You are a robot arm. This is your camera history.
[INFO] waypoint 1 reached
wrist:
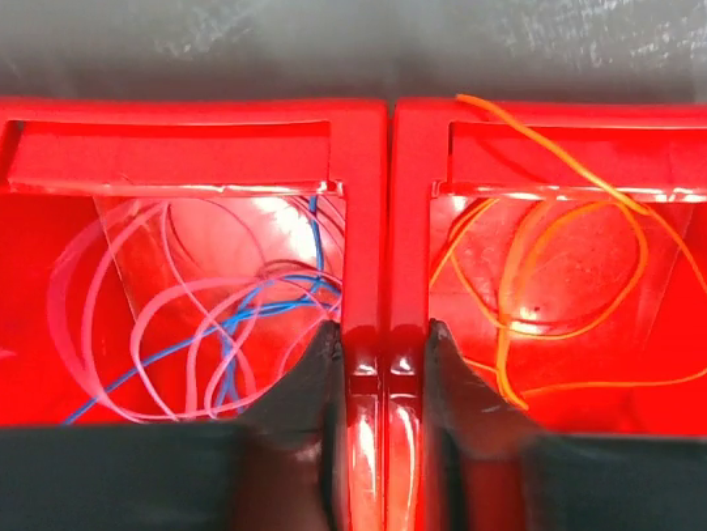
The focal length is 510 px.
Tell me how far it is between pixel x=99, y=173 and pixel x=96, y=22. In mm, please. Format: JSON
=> {"estimate_mm": 57}
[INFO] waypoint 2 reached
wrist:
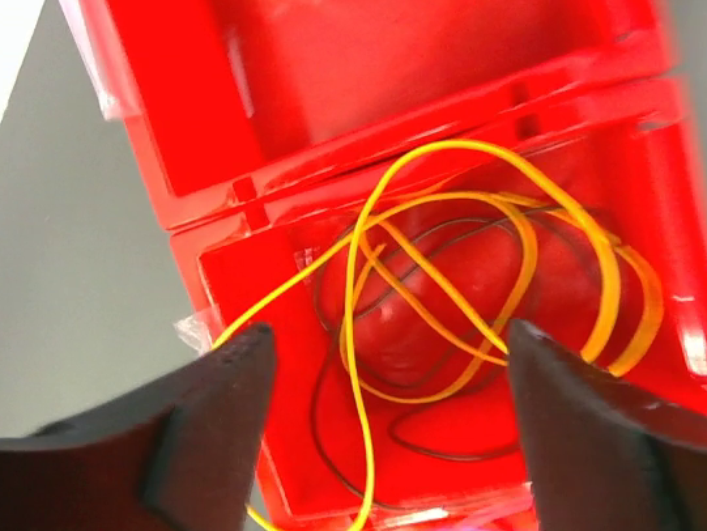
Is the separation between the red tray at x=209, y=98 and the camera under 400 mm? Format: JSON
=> {"estimate": true}
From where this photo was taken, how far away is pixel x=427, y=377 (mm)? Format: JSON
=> {"estimate_mm": 241}
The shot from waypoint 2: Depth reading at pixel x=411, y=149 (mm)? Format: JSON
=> {"estimate_mm": 152}
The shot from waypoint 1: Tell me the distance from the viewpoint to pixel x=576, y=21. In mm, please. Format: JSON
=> {"estimate_mm": 149}
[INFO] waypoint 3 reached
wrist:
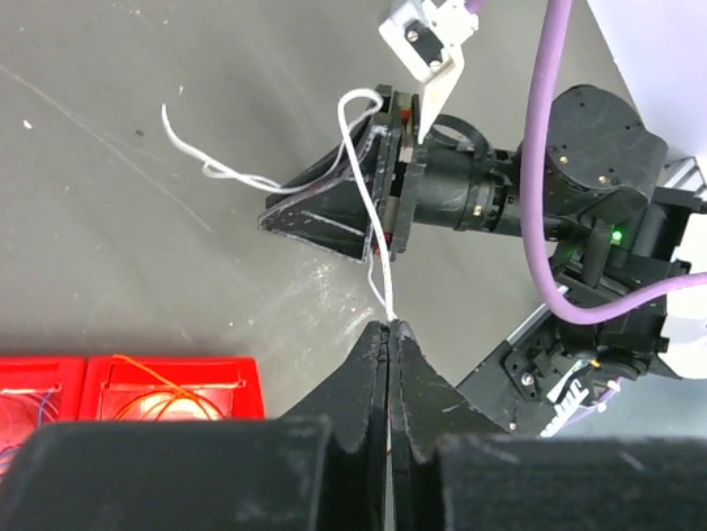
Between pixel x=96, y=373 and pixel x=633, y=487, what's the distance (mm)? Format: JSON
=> {"estimate_mm": 394}
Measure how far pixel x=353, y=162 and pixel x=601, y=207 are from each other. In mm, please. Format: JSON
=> {"estimate_mm": 145}
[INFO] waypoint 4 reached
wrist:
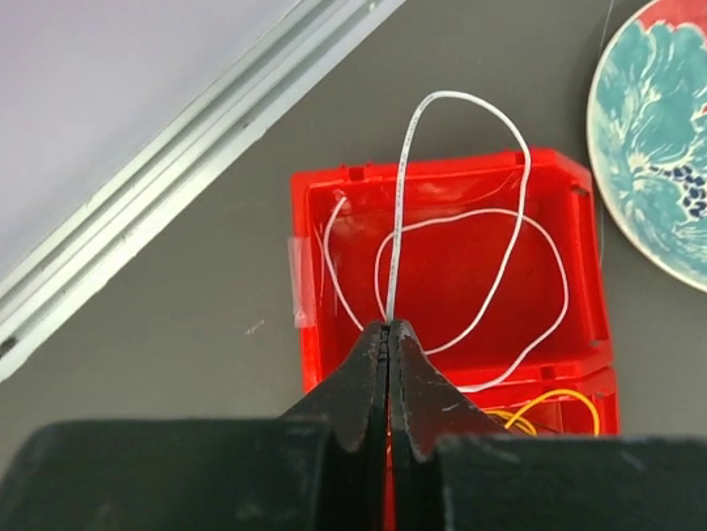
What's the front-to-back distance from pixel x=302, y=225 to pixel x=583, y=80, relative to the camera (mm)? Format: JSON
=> {"estimate_mm": 82}
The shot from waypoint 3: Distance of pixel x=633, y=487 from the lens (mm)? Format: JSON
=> {"estimate_mm": 30}
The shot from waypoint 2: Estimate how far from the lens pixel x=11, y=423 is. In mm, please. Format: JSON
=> {"estimate_mm": 320}
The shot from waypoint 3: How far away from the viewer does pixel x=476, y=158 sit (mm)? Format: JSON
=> {"estimate_mm": 317}
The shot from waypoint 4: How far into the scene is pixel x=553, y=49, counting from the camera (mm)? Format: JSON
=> {"estimate_mm": 352}
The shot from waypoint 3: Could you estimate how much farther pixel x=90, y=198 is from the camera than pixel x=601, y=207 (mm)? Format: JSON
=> {"estimate_mm": 126}
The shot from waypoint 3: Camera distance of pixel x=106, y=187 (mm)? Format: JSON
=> {"estimate_mm": 408}
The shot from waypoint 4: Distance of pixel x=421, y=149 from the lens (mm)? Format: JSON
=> {"estimate_mm": 349}
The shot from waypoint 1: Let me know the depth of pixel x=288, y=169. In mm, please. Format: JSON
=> {"estimate_mm": 133}
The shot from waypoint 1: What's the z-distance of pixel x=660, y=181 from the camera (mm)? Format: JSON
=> {"estimate_mm": 125}
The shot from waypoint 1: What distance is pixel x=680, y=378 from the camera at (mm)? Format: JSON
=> {"estimate_mm": 182}
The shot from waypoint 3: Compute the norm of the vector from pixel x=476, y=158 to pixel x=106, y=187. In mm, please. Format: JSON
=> {"estimate_mm": 284}
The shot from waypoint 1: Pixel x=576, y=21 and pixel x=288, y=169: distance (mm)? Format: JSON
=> {"estimate_mm": 98}
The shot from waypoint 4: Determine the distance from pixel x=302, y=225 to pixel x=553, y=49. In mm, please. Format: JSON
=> {"estimate_mm": 231}
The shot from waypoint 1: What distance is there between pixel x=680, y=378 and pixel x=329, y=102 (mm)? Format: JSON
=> {"estimate_mm": 161}
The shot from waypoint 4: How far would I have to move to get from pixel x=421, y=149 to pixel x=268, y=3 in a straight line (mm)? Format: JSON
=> {"estimate_mm": 156}
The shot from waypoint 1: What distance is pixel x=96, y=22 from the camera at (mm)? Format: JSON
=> {"estimate_mm": 162}
